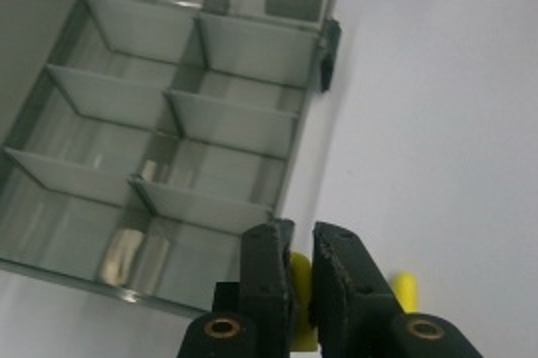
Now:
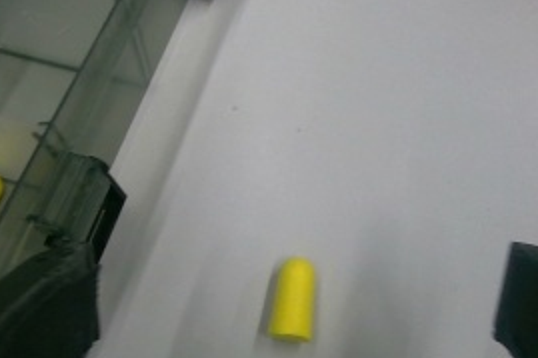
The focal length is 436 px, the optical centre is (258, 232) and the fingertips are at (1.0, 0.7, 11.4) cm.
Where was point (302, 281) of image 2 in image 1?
[411, 287]
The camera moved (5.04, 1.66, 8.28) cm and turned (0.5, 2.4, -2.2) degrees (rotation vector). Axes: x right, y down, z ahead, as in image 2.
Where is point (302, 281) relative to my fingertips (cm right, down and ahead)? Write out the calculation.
Same point in image 1: (411, 287)
Lens distortion: small
Corrected for the turn = (411, 287) rotated by (-0.5, -2.4, 2.2) degrees = (389, 296)
Disparity in x = 389 - 302 = 87 px
Pixels from centre = 389 - 258 = 131 px
Depth = (focal length * move right - pixels from centre * move ahead) / disparity = (436 * 5.04 - 131 * 8.28) / 87 = (2197.44 - 1084.68) / 87 = 1112.76 / 87 = 12.8 cm
Right of the camera = (x - centre x) * depth / focal length = (302 - 258) * 12.8 / 436 = 1.3 cm
Down from the camera = (y - centre y) * depth / focal length = (281 - 232) * 12.8 / 436 = 1.4 cm
Offset = (right, down, depth) - fingertips = (1.3, 1.4, 12.8) - (1.0, 0.7, 11.4) = (0.3, 0.7, 1.4) cm
Would closing now pinch that exact spot? maybe
